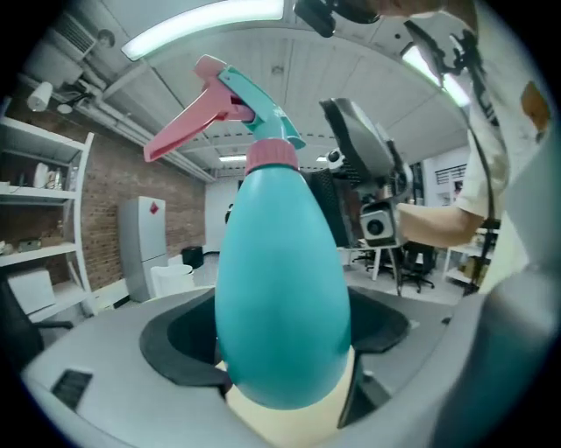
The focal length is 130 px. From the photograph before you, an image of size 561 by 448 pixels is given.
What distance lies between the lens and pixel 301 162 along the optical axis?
386.3 centimetres

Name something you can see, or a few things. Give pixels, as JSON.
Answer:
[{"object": "teal spray bottle", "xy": [280, 297]}]

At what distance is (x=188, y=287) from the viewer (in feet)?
1.412
